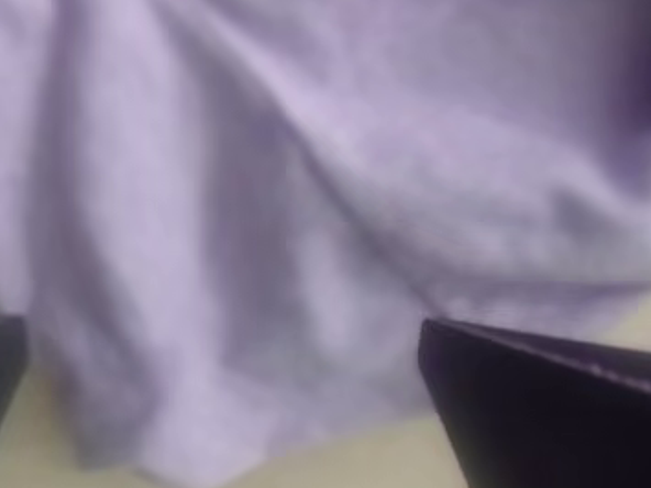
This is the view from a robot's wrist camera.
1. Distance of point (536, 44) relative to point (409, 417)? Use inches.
Straight line: 4.3 inches.
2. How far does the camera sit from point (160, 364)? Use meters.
Approximately 0.156 meters.
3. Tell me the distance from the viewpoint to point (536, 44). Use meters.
I'd estimate 0.146 meters.
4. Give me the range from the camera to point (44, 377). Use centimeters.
Roughly 17.8 centimeters.
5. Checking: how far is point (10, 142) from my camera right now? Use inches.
Depth: 5.4 inches.
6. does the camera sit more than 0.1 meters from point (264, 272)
Yes.
